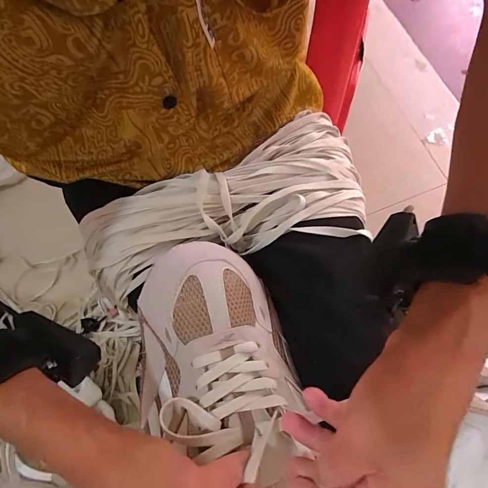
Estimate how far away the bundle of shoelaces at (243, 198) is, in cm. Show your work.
Endpoints: (85, 248), (356, 170)
Physical size ≈ 27.8 cm
Size in pixels = sqrt((356 - 85)^2 + (248 - 170)^2) = 282 px
Focal length ≈ 340 px
Distance from the camera = focal length * physical size / size in pixels = 340 * 27.8 / 282 = 33.5 cm
